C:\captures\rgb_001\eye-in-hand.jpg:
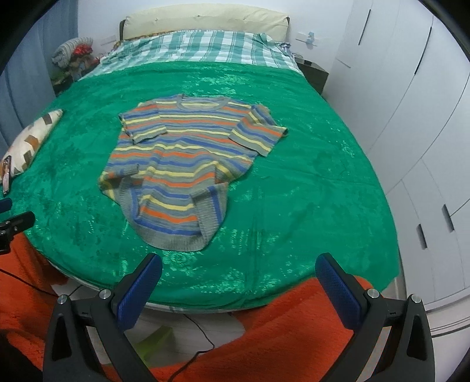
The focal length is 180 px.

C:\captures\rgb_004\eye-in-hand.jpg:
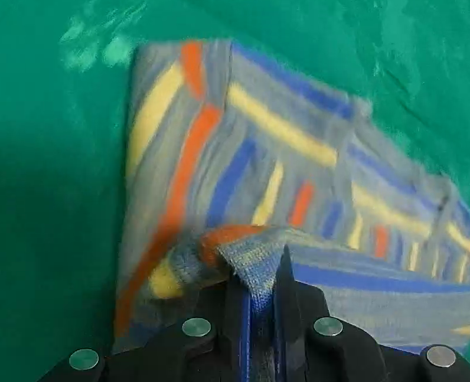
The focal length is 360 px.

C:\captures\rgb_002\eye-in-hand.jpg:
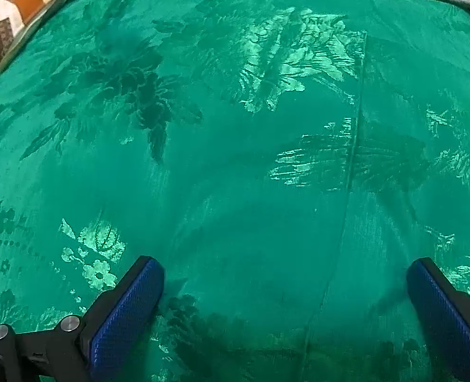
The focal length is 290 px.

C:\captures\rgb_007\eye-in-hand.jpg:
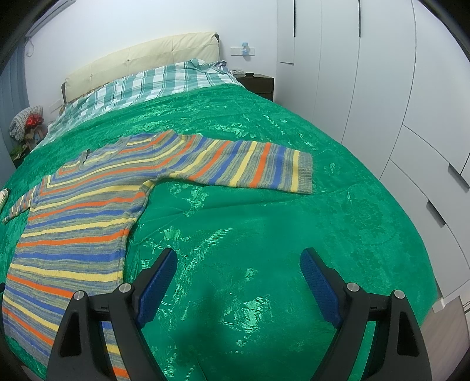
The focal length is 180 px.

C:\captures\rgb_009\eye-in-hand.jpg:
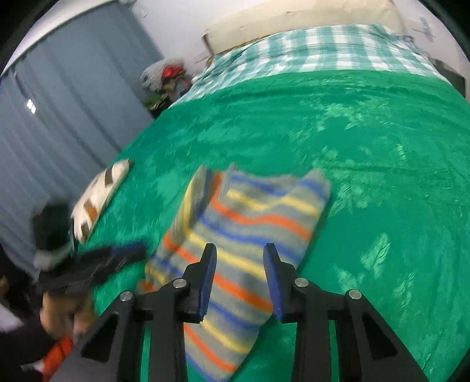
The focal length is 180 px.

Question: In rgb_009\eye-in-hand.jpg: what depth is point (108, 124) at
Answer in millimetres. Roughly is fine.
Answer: 1358 mm

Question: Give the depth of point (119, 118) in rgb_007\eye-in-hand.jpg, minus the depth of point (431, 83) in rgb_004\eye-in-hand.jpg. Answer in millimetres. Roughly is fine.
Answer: 277 mm

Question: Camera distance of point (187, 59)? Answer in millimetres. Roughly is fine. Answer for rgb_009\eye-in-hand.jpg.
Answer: 1533 mm

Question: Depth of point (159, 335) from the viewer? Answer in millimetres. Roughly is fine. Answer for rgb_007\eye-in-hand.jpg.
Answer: 96 mm

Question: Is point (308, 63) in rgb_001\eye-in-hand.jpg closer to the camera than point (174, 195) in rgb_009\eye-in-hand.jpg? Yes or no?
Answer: No

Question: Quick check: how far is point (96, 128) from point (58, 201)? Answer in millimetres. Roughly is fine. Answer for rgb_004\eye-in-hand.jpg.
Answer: 34 mm

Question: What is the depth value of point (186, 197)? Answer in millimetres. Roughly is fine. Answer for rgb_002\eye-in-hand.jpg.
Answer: 101 mm

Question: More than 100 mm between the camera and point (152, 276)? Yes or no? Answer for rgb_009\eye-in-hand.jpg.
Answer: Yes

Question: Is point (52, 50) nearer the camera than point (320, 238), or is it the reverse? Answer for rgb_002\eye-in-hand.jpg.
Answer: Point (320, 238)

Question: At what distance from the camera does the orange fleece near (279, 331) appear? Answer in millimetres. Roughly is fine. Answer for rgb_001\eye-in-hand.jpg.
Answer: 200 mm

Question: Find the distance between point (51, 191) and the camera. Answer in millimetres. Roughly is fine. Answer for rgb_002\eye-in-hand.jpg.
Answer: 112 mm

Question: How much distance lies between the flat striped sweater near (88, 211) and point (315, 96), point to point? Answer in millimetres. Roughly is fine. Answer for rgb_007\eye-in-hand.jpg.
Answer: 1418 mm

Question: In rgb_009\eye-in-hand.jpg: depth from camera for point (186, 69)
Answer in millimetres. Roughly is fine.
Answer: 1667 mm

